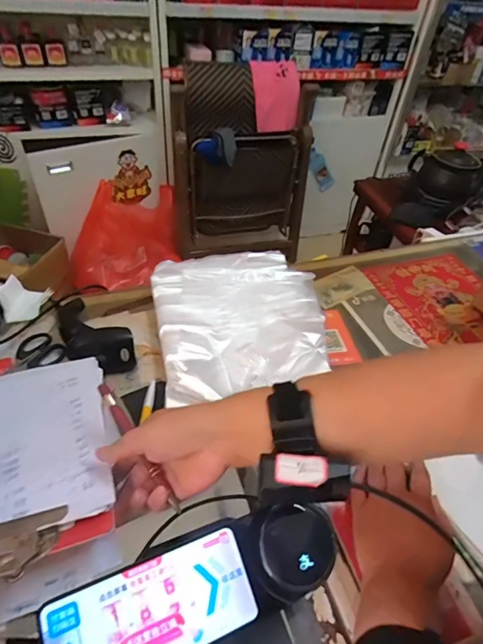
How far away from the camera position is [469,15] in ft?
6.251

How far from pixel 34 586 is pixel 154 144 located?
1.787 m

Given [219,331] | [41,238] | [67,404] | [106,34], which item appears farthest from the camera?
[41,238]

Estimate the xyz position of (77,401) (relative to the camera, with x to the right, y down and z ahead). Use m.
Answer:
(-0.190, 0.092, 0.461)

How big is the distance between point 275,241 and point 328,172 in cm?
47.6

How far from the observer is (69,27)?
57.09 inches

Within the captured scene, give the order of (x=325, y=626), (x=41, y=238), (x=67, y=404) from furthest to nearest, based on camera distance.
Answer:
1. (x=41, y=238)
2. (x=67, y=404)
3. (x=325, y=626)

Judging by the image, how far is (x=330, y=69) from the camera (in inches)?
70.20

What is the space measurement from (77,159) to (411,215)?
1346 millimetres

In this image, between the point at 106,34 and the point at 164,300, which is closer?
the point at 164,300

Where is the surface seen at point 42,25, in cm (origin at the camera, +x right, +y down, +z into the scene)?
(-71.1, -105.7, 142.6)

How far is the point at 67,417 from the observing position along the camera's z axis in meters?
0.444

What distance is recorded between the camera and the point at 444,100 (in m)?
2.369

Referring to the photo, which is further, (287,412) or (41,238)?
(41,238)

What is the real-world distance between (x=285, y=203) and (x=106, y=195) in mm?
854

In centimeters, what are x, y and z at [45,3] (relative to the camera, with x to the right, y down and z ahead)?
(-67.3, -109.4, 137.2)

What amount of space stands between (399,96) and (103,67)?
1.418 meters

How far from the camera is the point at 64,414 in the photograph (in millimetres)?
448

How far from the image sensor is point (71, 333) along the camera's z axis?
0.578 meters

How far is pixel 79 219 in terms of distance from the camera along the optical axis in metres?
1.753

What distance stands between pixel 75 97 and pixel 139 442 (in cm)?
168.2

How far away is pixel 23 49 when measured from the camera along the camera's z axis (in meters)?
1.469

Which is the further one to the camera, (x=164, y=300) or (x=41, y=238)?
(x=41, y=238)
